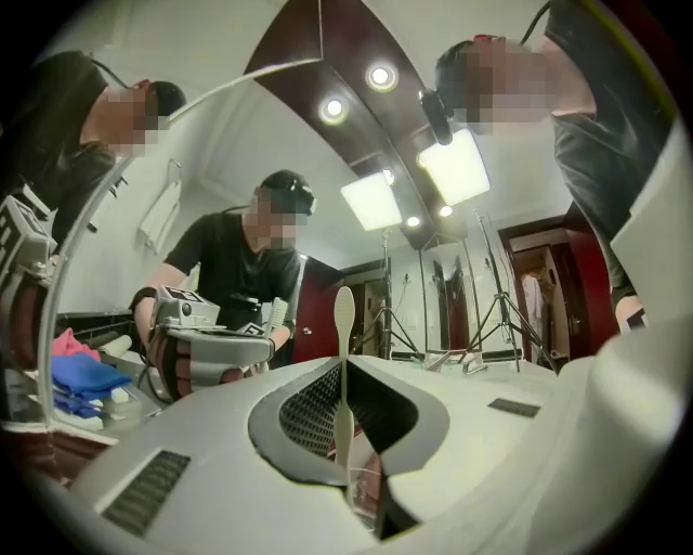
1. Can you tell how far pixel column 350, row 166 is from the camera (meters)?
Close to 0.921 m.
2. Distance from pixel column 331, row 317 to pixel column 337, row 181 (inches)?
The distance is about 61.5 in.
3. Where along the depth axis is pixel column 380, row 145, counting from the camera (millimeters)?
It's 767 mm away.
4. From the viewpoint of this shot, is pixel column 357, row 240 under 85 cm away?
no
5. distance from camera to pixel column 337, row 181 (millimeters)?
About 1234 mm.
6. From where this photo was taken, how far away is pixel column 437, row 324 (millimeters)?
1370 mm.
